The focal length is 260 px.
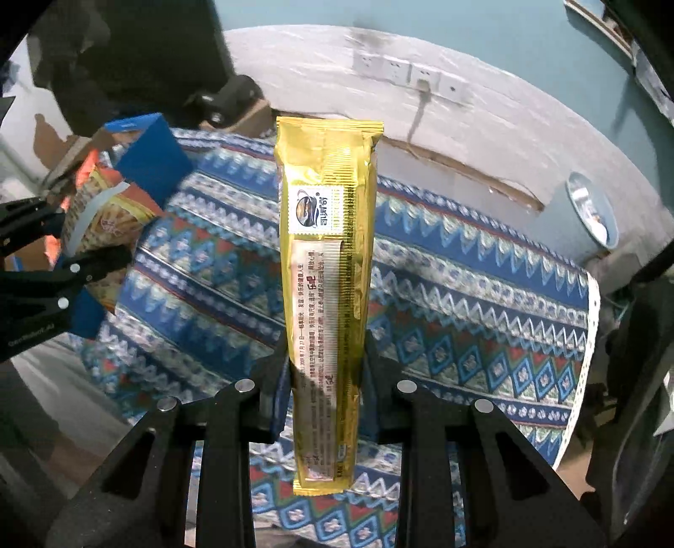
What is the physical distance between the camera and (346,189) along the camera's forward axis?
8.4 centimetres

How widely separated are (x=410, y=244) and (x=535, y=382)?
22.6 cm

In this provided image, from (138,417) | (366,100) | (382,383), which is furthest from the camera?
(366,100)

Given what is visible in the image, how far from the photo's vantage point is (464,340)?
0.244 meters

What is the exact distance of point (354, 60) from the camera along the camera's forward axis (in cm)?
57.9

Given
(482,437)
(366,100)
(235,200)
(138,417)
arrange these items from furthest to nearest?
(366,100), (235,200), (138,417), (482,437)

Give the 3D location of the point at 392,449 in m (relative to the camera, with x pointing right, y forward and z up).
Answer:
(0.065, 0.207, -0.173)

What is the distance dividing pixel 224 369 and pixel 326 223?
0.732 feet

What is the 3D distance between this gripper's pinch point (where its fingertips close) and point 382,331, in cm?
14.1

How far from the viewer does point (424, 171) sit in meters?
0.778

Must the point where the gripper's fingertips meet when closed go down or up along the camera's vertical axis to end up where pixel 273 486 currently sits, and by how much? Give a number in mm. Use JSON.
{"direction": "down", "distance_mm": 165}

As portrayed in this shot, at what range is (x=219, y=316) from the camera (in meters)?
0.264

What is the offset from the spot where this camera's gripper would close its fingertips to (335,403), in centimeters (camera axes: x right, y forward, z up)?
(0.3, -3.1, -1.8)

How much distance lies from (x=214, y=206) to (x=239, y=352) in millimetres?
181

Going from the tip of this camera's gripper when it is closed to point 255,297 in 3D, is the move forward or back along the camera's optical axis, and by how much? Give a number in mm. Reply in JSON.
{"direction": "forward", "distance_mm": 143}

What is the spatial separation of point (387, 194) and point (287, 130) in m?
0.222

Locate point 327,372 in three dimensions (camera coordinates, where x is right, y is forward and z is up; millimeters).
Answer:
(0, 95, -38)

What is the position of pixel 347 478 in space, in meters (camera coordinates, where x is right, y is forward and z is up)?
(0.012, 0.110, -0.112)

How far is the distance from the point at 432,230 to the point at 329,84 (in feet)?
2.376

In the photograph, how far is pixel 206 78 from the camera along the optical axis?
0.675 m

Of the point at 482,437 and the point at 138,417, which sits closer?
the point at 482,437

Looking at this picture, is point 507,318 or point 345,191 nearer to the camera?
point 345,191

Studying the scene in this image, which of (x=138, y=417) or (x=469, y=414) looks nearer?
(x=469, y=414)

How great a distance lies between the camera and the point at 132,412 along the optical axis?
0.659 ft

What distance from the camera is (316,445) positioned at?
10.3 cm

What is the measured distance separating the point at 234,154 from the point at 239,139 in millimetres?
28

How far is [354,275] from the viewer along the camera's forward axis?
8.9 centimetres
